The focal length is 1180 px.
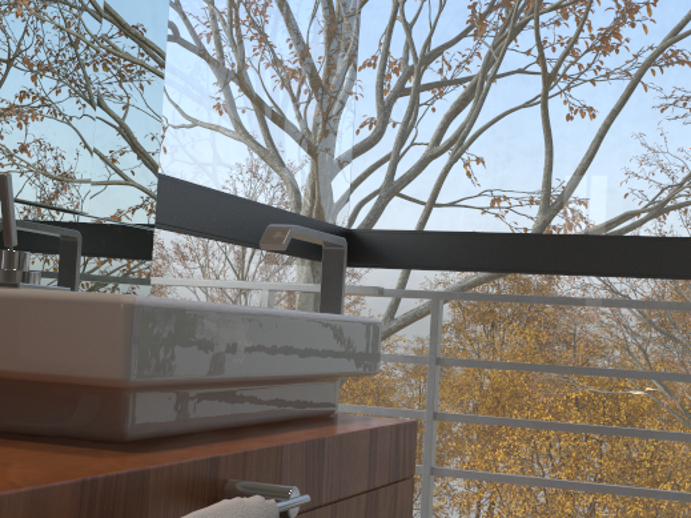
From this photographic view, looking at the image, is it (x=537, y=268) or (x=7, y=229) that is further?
(x=537, y=268)

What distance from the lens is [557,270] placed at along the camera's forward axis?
106 inches

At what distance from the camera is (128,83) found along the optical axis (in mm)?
1845

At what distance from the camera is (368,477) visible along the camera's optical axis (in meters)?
1.56

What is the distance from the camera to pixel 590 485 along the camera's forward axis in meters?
6.59

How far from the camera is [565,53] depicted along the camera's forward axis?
46.8 ft

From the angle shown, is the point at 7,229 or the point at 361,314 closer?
the point at 7,229

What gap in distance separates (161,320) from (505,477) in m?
5.99

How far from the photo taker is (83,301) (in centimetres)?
111

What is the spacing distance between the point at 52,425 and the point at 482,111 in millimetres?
4114

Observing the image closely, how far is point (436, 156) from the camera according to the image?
16780mm

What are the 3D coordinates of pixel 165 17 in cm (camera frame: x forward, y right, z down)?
(195, -30, -40)

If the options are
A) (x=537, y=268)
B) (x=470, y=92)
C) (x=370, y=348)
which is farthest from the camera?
(x=470, y=92)

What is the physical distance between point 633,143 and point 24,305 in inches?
157

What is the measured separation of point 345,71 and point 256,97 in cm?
111

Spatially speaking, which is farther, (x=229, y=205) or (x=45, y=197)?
(x=229, y=205)

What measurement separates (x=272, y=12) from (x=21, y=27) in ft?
10.3

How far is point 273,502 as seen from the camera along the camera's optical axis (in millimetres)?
1068

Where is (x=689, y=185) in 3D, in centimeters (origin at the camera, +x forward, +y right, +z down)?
(1393, 401, -86)

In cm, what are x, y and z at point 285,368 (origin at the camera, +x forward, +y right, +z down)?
(144, -7, 13)

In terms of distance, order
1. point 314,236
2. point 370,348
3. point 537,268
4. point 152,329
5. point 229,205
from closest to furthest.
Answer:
point 152,329, point 370,348, point 314,236, point 229,205, point 537,268

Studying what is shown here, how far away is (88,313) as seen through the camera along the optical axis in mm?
1105

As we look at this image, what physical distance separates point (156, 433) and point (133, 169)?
28.3 inches
